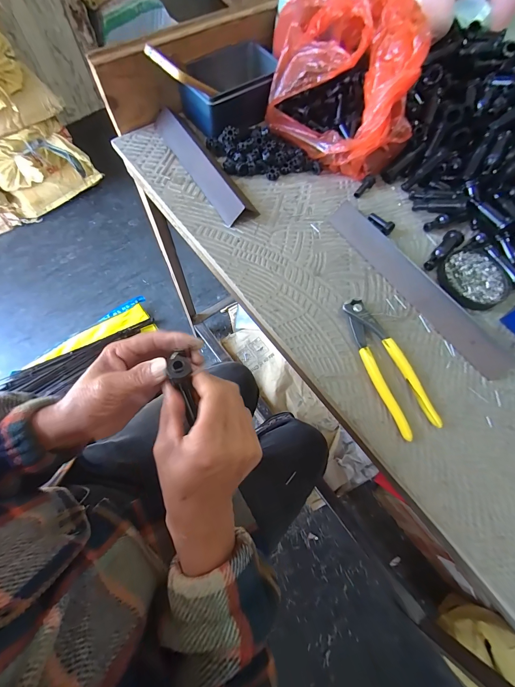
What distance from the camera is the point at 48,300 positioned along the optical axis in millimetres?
1234

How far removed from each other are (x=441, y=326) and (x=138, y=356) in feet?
1.143

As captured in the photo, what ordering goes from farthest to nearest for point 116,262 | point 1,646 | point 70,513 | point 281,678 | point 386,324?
1. point 116,262
2. point 281,678
3. point 386,324
4. point 70,513
5. point 1,646

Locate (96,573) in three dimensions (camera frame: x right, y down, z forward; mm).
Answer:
(-132, 189, 242)

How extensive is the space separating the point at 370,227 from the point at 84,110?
218.3 cm

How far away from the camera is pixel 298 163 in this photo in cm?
43.5

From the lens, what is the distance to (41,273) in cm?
132.0

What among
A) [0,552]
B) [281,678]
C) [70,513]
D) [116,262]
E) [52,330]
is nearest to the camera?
[0,552]

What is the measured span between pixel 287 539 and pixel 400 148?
106.9 cm

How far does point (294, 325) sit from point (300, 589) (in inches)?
38.39

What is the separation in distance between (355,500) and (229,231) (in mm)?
995

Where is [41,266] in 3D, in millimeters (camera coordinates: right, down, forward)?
(-993, -356, 1331)

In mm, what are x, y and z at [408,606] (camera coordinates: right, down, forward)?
(425, 741, 845)

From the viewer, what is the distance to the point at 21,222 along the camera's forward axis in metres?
1.386

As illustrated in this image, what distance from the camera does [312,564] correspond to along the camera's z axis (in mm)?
950

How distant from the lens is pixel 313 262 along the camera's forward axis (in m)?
0.394

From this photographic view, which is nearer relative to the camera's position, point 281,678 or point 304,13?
point 304,13

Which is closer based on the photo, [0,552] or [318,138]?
[0,552]

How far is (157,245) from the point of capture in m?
1.341

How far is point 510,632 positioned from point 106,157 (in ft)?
7.429

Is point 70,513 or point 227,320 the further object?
point 227,320

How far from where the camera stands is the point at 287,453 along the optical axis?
1.659 feet

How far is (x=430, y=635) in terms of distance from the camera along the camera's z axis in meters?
0.780
